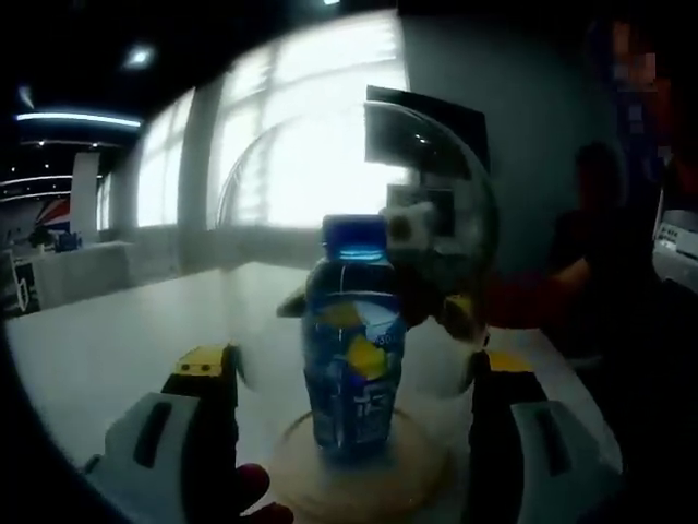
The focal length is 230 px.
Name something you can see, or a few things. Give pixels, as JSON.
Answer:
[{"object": "white table", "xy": [98, 349]}, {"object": "person", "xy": [594, 273]}]

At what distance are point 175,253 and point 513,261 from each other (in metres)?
2.660

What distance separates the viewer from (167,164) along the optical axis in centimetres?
196.0

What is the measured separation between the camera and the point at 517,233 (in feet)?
3.221

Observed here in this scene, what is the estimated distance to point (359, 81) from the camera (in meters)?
1.215

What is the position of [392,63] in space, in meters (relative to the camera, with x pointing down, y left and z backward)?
(-1.272, -0.235, -1.126)

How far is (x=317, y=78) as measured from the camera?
129.6 centimetres

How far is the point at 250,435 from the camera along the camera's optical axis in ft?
0.600

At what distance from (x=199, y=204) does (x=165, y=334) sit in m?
1.898

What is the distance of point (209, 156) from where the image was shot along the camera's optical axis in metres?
1.696

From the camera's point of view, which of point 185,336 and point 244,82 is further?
point 244,82

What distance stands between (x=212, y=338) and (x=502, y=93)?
1.703 meters

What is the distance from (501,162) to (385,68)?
95.0cm

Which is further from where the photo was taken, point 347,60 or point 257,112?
point 257,112

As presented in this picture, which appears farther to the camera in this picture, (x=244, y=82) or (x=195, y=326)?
(x=244, y=82)

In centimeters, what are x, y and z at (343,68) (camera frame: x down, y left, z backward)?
(-132.3, 9.6, -123.2)

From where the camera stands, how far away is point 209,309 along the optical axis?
529mm

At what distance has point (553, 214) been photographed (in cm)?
87.4
